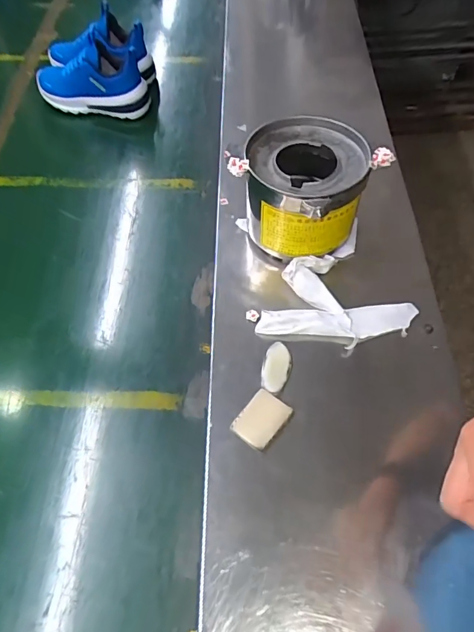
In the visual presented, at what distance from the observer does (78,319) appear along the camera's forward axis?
21.90 inches

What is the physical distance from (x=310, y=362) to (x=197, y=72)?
1.979 feet

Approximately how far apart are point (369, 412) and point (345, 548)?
0.461 ft

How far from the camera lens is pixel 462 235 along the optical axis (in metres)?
1.457

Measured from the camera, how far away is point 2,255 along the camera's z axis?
598 mm

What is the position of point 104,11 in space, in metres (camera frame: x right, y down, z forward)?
(-0.213, -0.491, 0.710)

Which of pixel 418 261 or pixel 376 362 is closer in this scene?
pixel 376 362

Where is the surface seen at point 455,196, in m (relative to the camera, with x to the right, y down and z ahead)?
(0.755, -0.412, 1.524)

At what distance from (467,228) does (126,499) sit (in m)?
1.438

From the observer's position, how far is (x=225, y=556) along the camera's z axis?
0.388 metres

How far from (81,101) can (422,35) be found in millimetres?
1326

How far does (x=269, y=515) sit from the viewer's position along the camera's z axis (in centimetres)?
40.7

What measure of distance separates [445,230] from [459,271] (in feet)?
0.532

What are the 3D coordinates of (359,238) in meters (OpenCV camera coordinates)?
(0.159, -0.100, 0.570)

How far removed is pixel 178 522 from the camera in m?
0.425

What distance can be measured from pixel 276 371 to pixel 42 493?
26.6 centimetres

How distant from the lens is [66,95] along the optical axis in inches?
28.99

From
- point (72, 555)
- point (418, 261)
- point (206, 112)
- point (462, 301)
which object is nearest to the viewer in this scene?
point (72, 555)

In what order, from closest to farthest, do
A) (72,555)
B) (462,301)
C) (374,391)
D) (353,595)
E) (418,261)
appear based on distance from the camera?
(353,595), (72,555), (374,391), (418,261), (462,301)

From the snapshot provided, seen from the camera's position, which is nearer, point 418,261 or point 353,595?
point 353,595

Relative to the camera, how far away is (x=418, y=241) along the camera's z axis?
0.574 meters

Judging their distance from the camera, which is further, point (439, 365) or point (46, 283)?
point (46, 283)

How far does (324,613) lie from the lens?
0.366 meters
